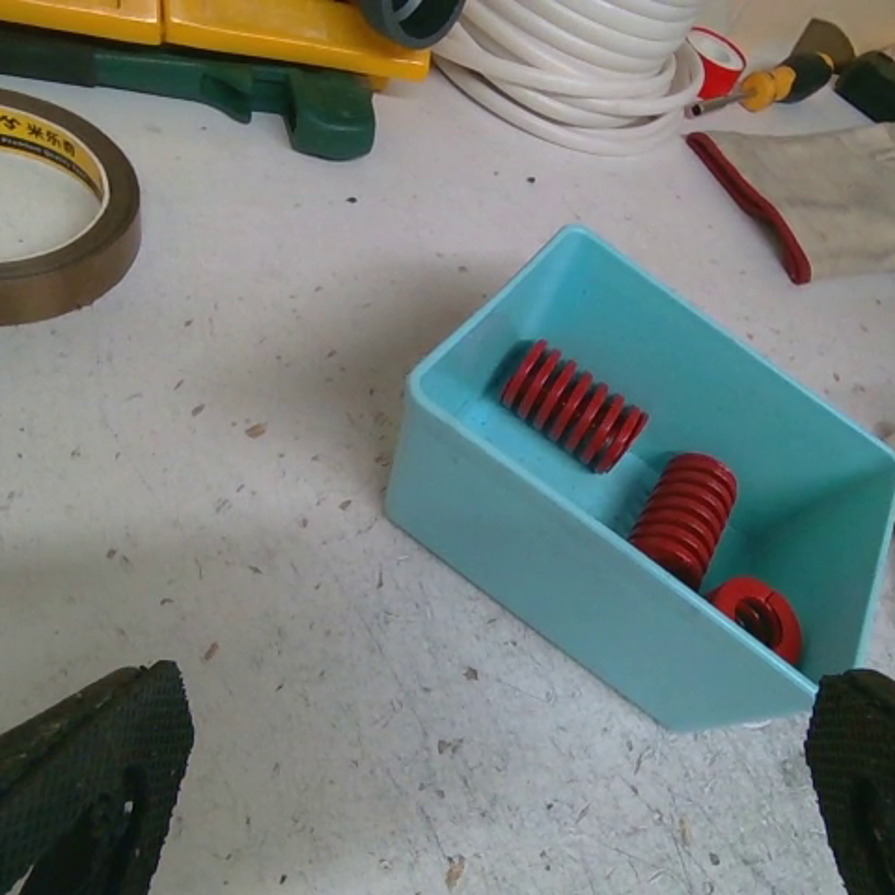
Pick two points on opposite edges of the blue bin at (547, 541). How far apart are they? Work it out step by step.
Physical size ≈ 11.8 cm
Edges: (550, 638), (755, 353)
Size in pixels = sqrt((755 - 550)^2 + (638 - 353)^2) = 351 px
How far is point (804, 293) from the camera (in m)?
0.424
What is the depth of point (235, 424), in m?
0.247
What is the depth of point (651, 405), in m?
0.277
